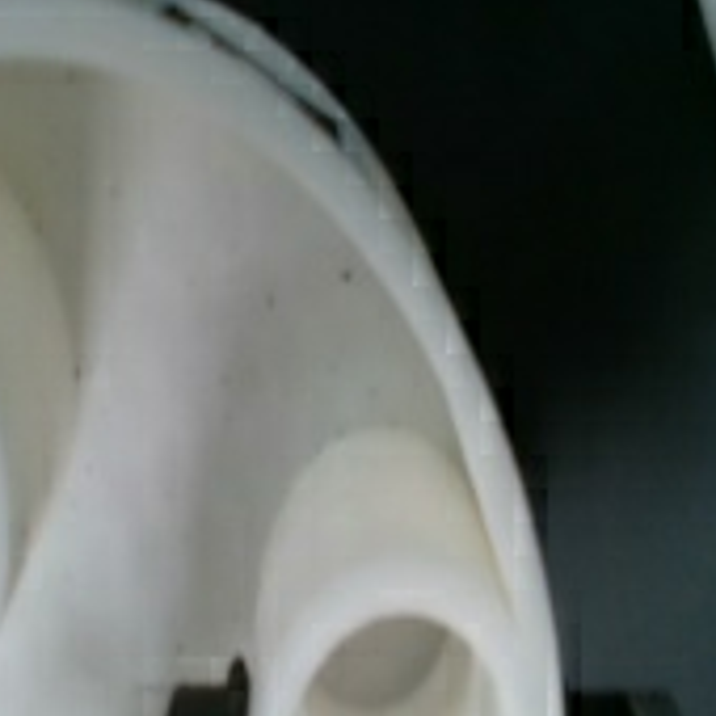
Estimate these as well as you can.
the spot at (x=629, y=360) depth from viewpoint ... 9.4 cm.
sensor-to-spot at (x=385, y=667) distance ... 8.5 cm.
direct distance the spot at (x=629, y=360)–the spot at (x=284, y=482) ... 5.0 cm.
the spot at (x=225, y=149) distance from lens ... 7.4 cm.
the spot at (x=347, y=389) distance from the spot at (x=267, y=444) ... 1.1 cm.
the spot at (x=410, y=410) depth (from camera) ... 8.0 cm.
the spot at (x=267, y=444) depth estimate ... 8.1 cm.
